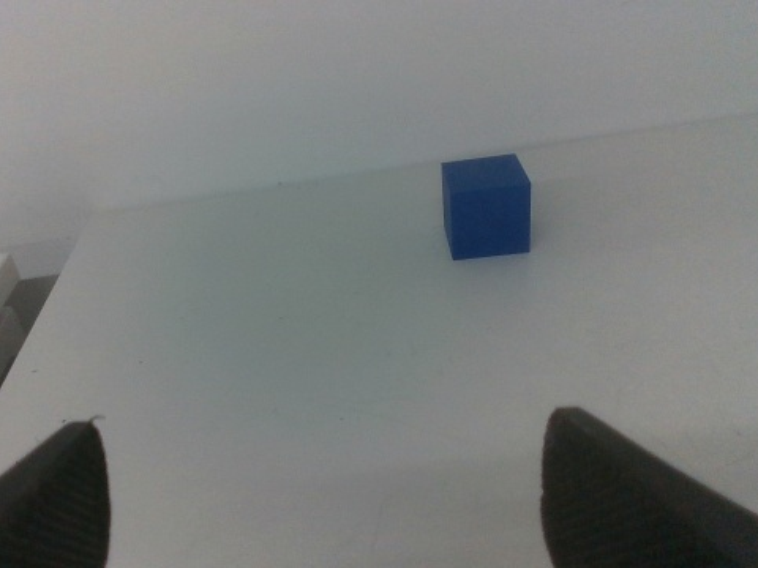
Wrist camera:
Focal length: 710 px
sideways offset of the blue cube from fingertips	111 millimetres to the right
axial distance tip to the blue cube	339 millimetres
